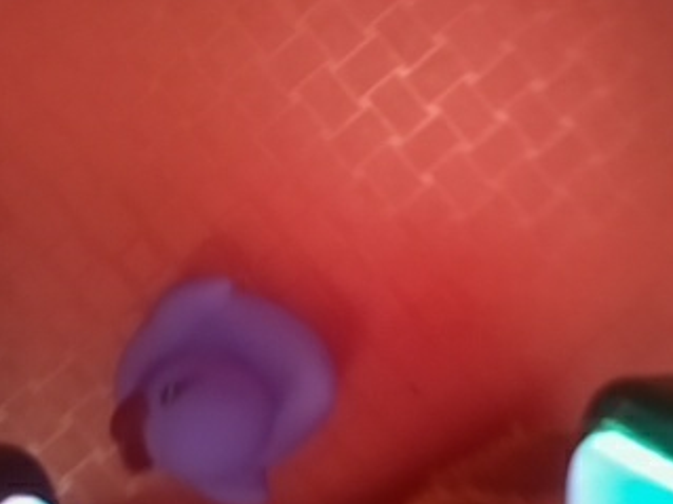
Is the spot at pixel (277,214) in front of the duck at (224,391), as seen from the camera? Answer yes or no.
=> No.
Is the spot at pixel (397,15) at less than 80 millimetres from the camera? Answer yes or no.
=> No.
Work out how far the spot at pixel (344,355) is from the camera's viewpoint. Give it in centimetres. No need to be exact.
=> I'd say 12 centimetres.
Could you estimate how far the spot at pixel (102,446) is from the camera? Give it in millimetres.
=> Roughly 116 millimetres.
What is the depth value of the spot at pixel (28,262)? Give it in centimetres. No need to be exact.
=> Roughly 11 centimetres.
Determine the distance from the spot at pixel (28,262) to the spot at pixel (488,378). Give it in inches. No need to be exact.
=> 3 inches
